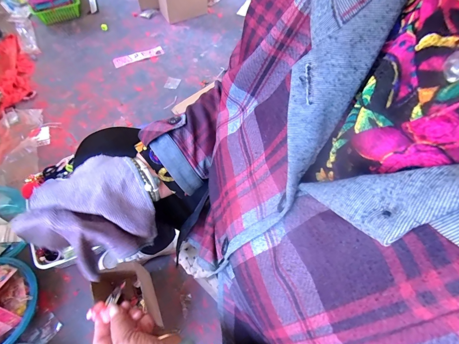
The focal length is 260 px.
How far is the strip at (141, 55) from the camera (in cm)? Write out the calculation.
Edges: (113, 63), (163, 50)
True span ≈ 24.3 cm
Span in the image = √((163 − 113)² + (63 − 50)²) = 52 px
Depth = focal length × true span / span in the image = 260 × 24.3 / 52 = 121.5 cm
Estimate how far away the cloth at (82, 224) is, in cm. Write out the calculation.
Edges: (33, 245), (146, 166)
True span ≈ 16.8 cm
Span in the image = √((146 − 33)² + (245 − 166)²) = 138 px
Depth = focal length × true span / span in the image = 260 × 16.8 / 138 = 31.7 cm
